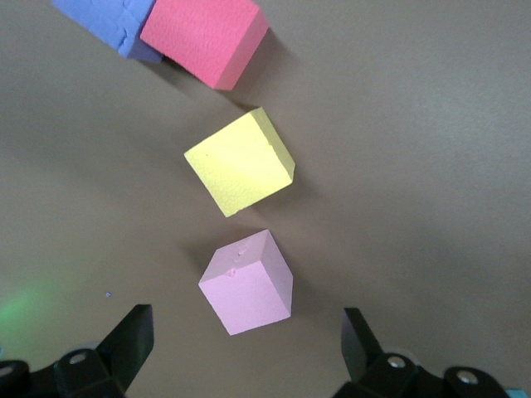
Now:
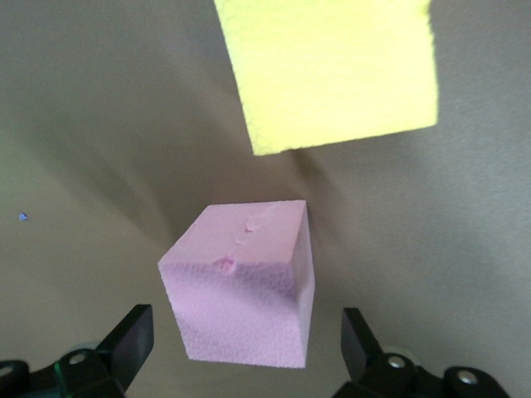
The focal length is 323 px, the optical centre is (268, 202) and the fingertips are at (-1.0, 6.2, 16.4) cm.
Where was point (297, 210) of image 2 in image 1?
[263, 235]
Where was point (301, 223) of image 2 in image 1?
[266, 240]
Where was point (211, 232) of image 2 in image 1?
[221, 262]
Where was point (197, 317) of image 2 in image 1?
[226, 307]
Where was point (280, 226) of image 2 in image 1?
[255, 246]
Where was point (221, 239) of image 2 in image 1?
[227, 262]
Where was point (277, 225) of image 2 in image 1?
[254, 246]
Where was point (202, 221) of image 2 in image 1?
[216, 257]
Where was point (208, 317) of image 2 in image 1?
[231, 305]
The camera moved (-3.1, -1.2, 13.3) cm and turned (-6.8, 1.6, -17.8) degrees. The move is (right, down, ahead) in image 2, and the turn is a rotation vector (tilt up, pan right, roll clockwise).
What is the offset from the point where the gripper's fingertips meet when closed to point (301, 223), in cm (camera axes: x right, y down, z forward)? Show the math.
In image 1: (266, 240)
Lens distortion: small
Corrected for the turn = (266, 240) rotated by (6.8, -1.6, 17.8) degrees = (252, 198)
Disparity in x = 252 - 301 = -49 px
Pixels from centre = 252 - 268 = -16 px
Depth = (focal length · move right - pixels from centre · move ahead) / disparity = (323 · (-3.1) - (-16) · 13.3) / (-49) = (-1001.3 - (-212.8)) / (-49) = -788.5 / (-49) = 16.1 cm
Right of the camera = (x - centre x) · depth / focal length = (301 - 268) · 16.1 / 323 = 1.6 cm
Down from the camera = (y - centre y) · depth / focal length = (223 - 202) · 16.1 / 323 = 1.0 cm
Offset = (right, down, depth) - fingertips = (1.6, 1.0, 16.1) - (-1.0, 6.2, 16.4) = (2.6, -5.2, -0.3) cm
Would the fingertips close on that exact spot? no
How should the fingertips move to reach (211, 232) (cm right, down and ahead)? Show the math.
In image 1: (221, 262)
Lens distortion: small
Corrected for the turn = (221, 262) rotated by (6.8, -1.6, 17.8) degrees = (202, 205)
Disparity in y = 205 - 232 = -27 px
Pixels from centre = 205 - 202 = 3 px
Depth = (focal length · move down - pixels from centre · move ahead) / disparity = (323 · (-1.2) - 3 · 13.3) / (-27) = (-387.6 - 39.9) / (-27) = -427.5 / (-27) = 15.8 cm
Right of the camera = (x - centre x) · depth / focal length = (211 - 268) · 15.8 / 323 = -2.8 cm
Down from the camera = (y - centre y) · depth / focal length = (232 - 202) · 15.8 / 323 = 1.5 cm
Offset = (right, down, depth) - fingertips = (-2.8, 1.5, 15.8) - (-1.0, 6.2, 16.4) = (-1.8, -4.7, -0.6) cm
Would the fingertips close on that exact spot? no
